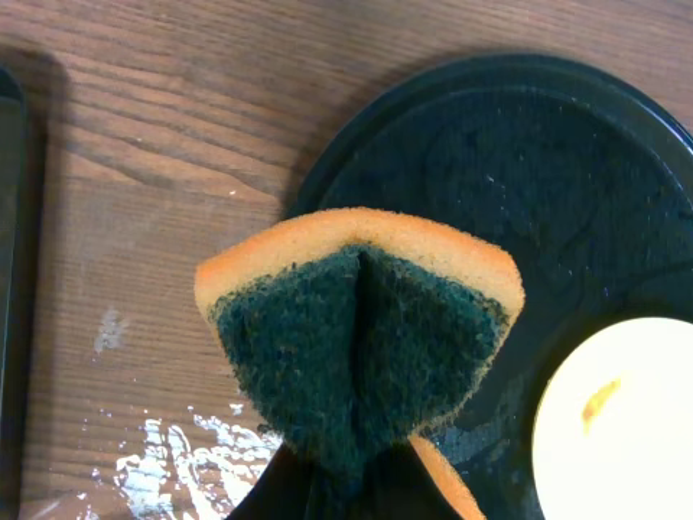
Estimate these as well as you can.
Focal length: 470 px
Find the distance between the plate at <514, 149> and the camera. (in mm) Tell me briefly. The plate at <514, 149> has a depth from the camera of 329 mm.
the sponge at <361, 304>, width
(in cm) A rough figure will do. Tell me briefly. To grasp the sponge at <361, 304>, the gripper must open about 4 cm.
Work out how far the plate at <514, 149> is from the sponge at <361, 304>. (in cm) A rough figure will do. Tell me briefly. The straight-line distance between the plate at <514, 149> and the sponge at <361, 304> is 30 cm.
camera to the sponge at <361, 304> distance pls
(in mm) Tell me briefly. The sponge at <361, 304> has a depth from the camera of 70 mm.
